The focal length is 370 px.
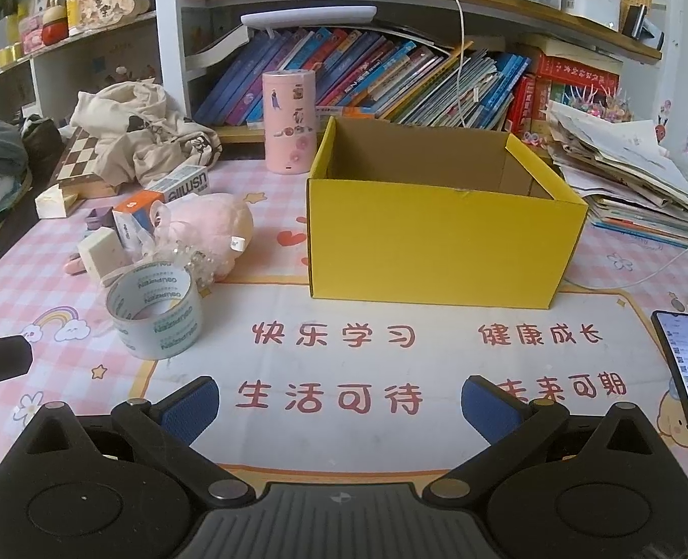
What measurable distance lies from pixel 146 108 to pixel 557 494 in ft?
2.264

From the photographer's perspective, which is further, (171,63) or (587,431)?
(171,63)

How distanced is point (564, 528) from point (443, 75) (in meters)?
0.734

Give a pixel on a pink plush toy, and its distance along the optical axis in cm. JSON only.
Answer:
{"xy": [210, 229], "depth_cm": 33.7}

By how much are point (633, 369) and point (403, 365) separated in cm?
23.7

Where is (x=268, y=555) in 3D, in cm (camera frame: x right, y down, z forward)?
(-1.0, 3.7, 4.0)

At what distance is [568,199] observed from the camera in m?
0.303

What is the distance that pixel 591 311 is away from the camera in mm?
347

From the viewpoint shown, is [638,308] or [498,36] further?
[498,36]

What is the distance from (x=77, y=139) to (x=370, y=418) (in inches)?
27.63

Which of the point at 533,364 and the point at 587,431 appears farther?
the point at 533,364

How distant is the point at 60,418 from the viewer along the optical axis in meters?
0.065

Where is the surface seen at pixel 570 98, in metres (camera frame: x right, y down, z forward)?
(0.468, -0.374, 0.610)

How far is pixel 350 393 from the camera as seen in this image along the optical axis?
0.271 m

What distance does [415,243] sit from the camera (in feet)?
1.002

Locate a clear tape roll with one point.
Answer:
(156, 315)

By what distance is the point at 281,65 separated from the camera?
62.2cm

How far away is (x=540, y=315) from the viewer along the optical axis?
0.341 meters

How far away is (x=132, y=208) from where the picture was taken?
390 millimetres

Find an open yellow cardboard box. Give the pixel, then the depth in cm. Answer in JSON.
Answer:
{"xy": [442, 251], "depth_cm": 30.7}
